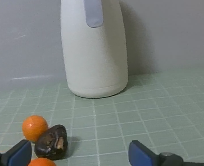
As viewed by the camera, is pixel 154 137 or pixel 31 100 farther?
pixel 31 100

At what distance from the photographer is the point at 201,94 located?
39.4cm

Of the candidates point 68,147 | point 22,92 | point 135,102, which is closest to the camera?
point 68,147

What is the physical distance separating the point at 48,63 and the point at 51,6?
140 millimetres

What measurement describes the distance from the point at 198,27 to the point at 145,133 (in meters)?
0.360

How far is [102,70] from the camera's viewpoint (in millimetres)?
394

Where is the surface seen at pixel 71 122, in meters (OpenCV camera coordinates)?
(-0.049, 0.065, 0.338)

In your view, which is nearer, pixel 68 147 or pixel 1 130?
pixel 68 147

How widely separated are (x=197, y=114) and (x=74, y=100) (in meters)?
0.233

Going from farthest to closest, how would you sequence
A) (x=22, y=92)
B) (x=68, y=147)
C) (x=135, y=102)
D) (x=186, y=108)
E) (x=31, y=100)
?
1. (x=22, y=92)
2. (x=31, y=100)
3. (x=135, y=102)
4. (x=186, y=108)
5. (x=68, y=147)

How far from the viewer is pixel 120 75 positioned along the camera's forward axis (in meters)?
0.419

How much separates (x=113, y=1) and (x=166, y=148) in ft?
0.882

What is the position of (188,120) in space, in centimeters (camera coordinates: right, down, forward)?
(13.8, 5.8, 31.2)

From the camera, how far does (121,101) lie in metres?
0.397

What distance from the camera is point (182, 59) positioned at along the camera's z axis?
0.533 meters

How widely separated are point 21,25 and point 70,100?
23.2 cm

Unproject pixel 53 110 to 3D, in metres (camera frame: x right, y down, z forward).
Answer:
(-0.089, 0.051, 0.384)

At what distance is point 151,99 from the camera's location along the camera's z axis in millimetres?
391

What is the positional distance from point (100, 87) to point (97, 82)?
0.011 m

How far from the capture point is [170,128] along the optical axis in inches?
11.78

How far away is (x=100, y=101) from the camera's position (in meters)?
0.404

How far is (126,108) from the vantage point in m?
0.370

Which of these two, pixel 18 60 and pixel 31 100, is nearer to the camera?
pixel 31 100
